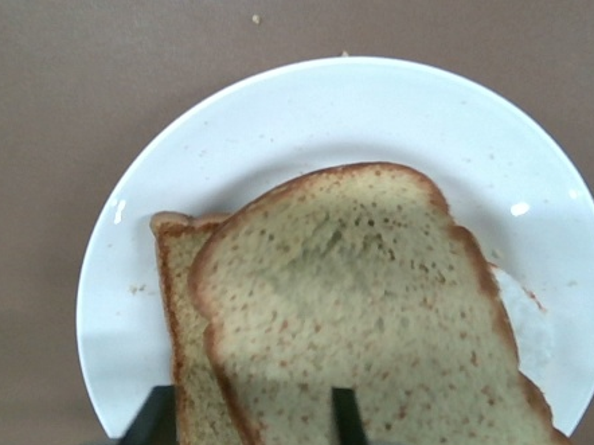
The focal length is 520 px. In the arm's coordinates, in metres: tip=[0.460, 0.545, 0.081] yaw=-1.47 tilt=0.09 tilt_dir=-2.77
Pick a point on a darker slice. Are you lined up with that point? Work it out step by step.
Darker slice: at (194, 360)
Spot straight below the gripper: (258, 380)
Offset right in the picture ≈ -0.025 m
Offset up in the picture ≈ 0.001 m
Picture right, in the arm's axes = (cos(yaw), sin(yaw)) = (cos(-1.47), sin(-1.47)) = (0.101, -0.995)
Picture up, in the arm's axes = (-sin(yaw), cos(yaw)) = (0.995, 0.101)
Move = offset right * picture right + offset up * picture up = -0.025 * (0.101, -0.995) + 0.001 * (0.995, 0.101) = (-0.002, 0.025) m
New position = tip + move = (0.460, 0.545) + (-0.002, 0.025) = (0.458, 0.570) m
Distance to move = sqrt((-0.002)^2 + 0.025^2) = 0.025 m
Lined up (within 0.02 m)? 0.025 >= 0.02, so no
